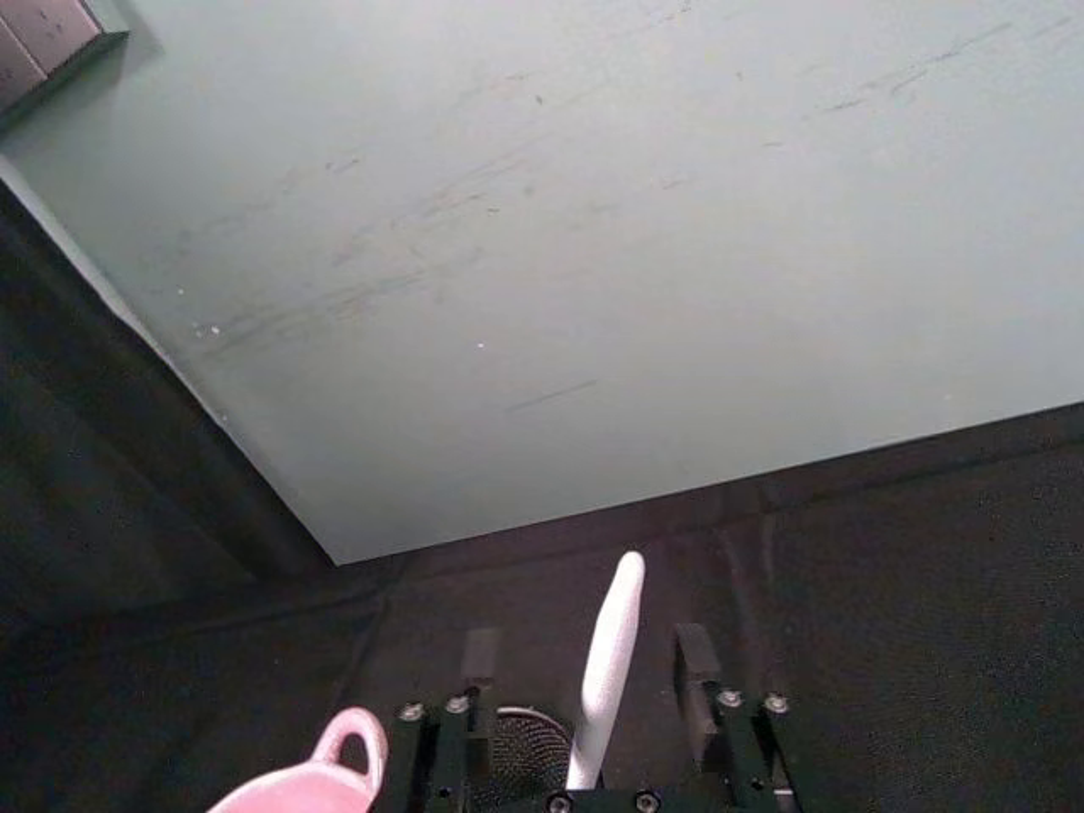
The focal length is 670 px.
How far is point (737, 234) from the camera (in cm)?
65.2
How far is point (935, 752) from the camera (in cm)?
26.7
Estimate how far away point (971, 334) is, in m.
0.661
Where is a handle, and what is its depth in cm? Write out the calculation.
Pixel: (610, 651)
Opposite edges: (584, 666), (627, 676)
Size in pixels = √((627 - 584)² + (676 - 666)²) = 44 px
Physical size ≈ 1.1 cm
Distance = focal length × physical size / size in pixels = 670 × 1.1 / 44 = 16.8 cm
